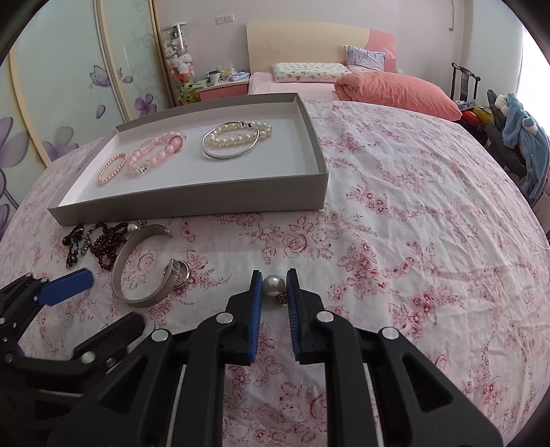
dist the pearl earring at pixel column 273, row 285 to the point at column 192, row 224 (millimetres)?
=> 85 millimetres
i need the depth for the pearl earring at pixel column 273, row 285
Answer in millimetres.
=> 121 millimetres
Give the 3D distance separating the point at column 275, row 236 and the point at column 249, row 208. Answer in millimetres.
=> 30 millimetres
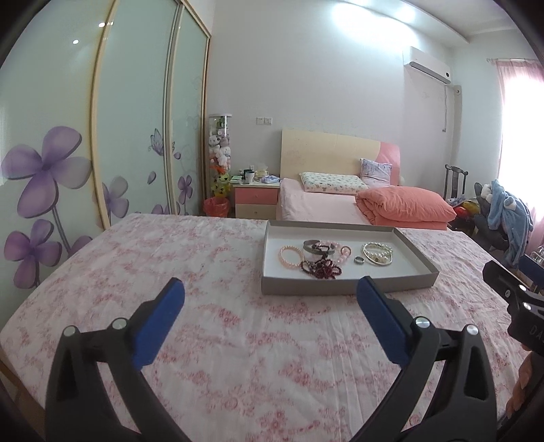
dist the nightstand at pixel column 257, row 201 to the wardrobe at pixel column 101, row 135 (millimetres)?
=> 1579 millimetres
i need the depth for the wardrobe at pixel column 101, row 135
Answer in millimetres.
=> 700 millimetres
Give the 3D distance separating the shallow grey tray at pixel column 340, row 287 and the bed at pixel column 340, row 203. Answer in millimetres.
=> 1483 millimetres
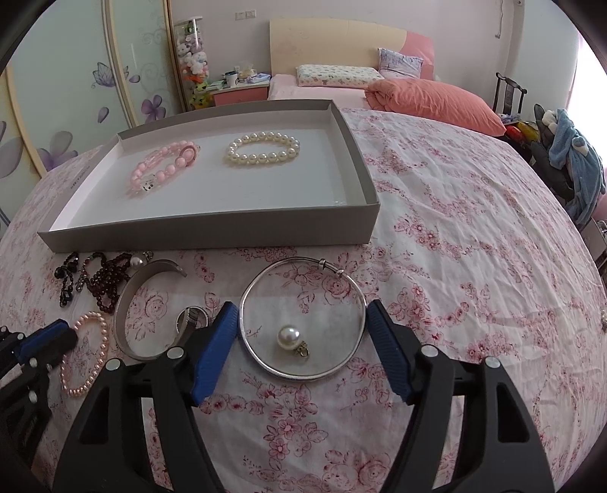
dist the point at column 434, row 189 to the silver cuff at pixel column 121, row 315 (millimetres)?
=> 274 millimetres
i need the depth for the grey tray at pixel column 213, row 231
Answer in millimetres.
=> 133 millimetres
Give the 3D distance separating the loose pearl pendant at pixel column 290, row 338 and the grey tray at pixel column 213, row 231. Answer in millimetres.
=> 76 millimetres
